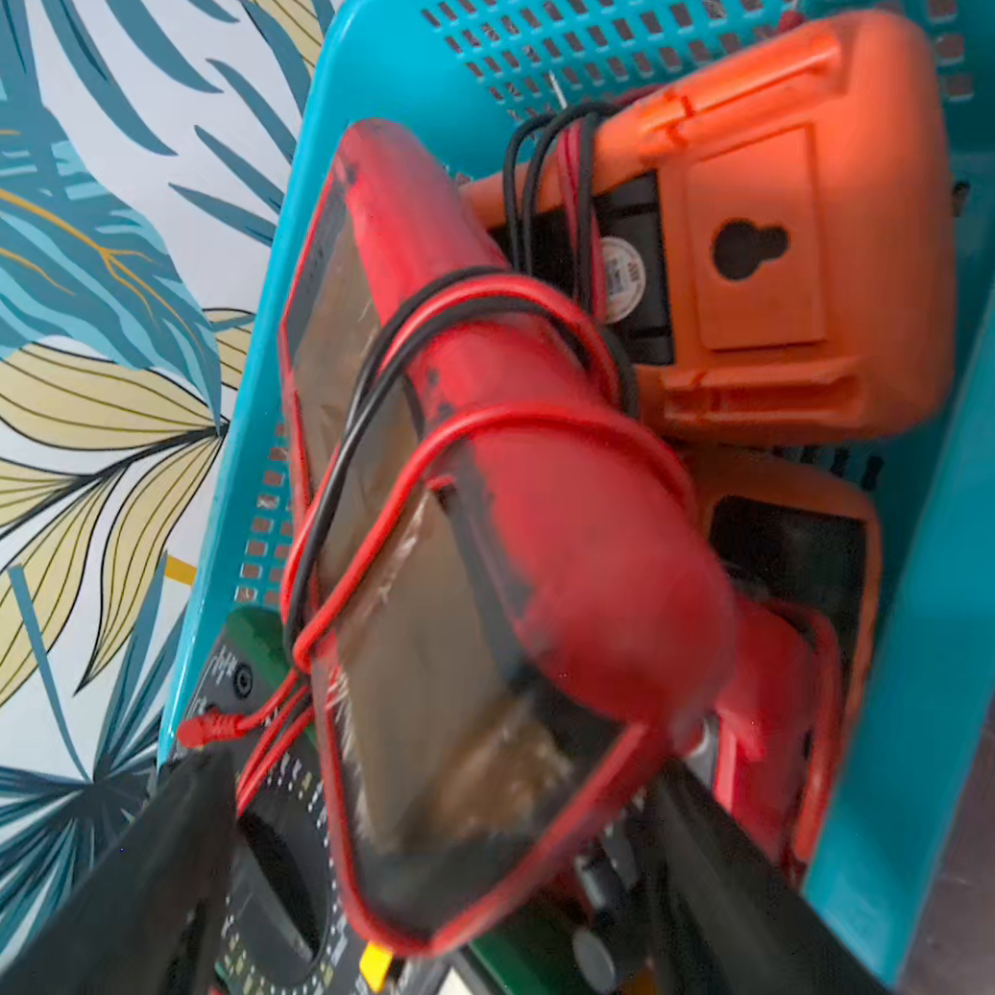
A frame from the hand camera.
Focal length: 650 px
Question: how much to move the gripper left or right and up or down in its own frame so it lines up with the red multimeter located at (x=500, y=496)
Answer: right: 9 mm, then up: 40 mm

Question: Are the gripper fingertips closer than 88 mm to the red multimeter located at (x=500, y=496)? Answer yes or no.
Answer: yes

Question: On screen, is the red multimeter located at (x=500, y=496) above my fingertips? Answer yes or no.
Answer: yes

